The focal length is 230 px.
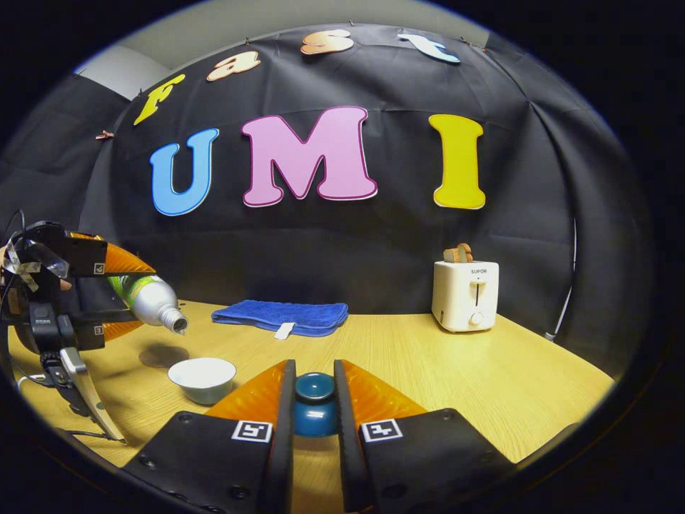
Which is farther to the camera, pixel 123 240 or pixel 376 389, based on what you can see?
pixel 123 240

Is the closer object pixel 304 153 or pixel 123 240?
pixel 304 153

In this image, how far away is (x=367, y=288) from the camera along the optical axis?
62.1 cm

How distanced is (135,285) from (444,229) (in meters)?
0.642

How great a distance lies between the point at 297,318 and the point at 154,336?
37.0cm

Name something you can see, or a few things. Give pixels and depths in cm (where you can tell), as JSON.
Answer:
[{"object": "blue teacup lid", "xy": [313, 403], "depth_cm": 9.4}, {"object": "round coaster", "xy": [163, 354], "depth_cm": 29.0}, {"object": "blue towel", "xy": [284, 316], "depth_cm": 55.8}, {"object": "open white teacup", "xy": [202, 378]}, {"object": "wooden table", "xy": [498, 370]}]

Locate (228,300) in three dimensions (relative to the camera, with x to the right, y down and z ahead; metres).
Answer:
(-0.387, 0.171, 0.698)

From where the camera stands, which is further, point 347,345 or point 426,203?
point 426,203

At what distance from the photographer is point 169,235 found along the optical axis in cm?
67.5

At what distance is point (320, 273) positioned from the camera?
0.632 metres

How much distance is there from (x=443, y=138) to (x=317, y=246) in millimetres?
490

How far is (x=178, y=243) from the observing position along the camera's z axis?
0.676 meters

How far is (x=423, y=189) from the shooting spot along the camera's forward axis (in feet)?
1.766

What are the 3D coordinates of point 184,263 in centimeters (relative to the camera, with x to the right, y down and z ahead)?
(-57.4, 2.2, 69.0)

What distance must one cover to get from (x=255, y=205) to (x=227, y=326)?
0.394m

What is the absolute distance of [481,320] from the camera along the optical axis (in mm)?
372

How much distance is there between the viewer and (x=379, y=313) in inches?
24.80

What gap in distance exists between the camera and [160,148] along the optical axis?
61.9 cm
